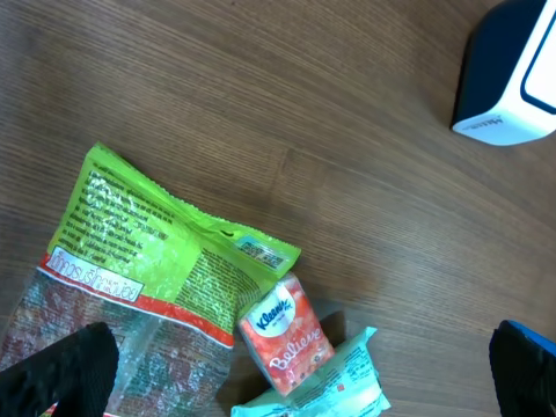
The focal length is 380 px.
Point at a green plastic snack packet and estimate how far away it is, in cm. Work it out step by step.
Pixel: (154, 268)
Endpoints: (39, 266), (228, 363)
Span in the image = √((228 − 39)² + (363 − 266)²) = 212 px
True span ≈ 11.9 cm
Depth = focal length × true span ÷ span in the image = 380 × 11.9 ÷ 212 = 21.3 cm
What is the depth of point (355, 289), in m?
0.325
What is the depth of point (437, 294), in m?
0.376
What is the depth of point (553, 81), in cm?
31.7
